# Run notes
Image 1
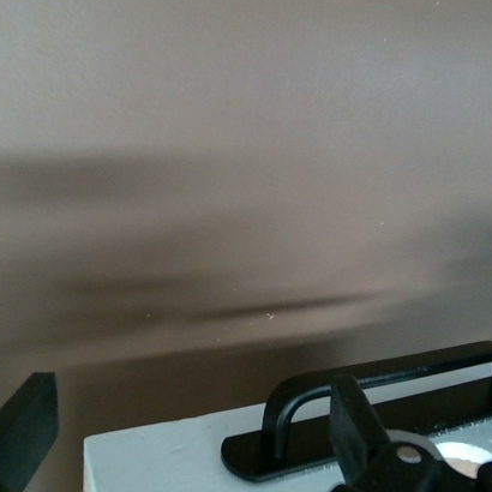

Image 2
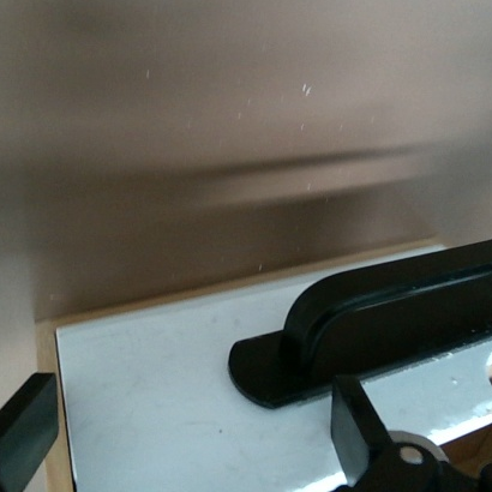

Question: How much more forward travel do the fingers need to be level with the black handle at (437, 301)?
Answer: 3.7 inches

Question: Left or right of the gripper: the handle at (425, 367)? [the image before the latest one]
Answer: Right

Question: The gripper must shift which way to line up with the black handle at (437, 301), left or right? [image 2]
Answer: Right

